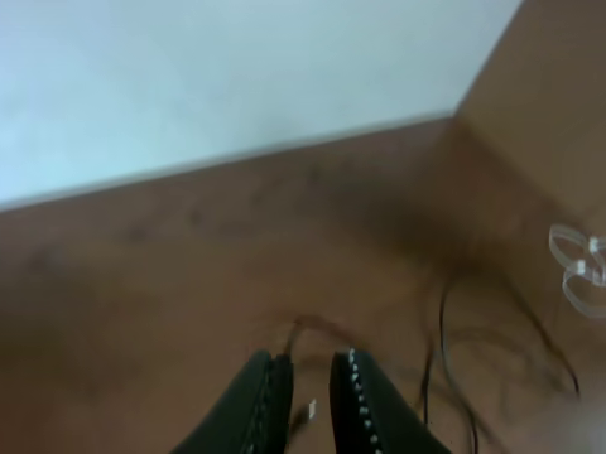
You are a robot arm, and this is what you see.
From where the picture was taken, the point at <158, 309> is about fifty centimetres away.
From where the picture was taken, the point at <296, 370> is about fifty centimetres away.
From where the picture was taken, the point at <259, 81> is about sixty-two centimetres away.
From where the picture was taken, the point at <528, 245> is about eighty centimetres away.
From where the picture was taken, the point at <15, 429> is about thirty-eight centimetres away.
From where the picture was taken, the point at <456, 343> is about sixty centimetres away.
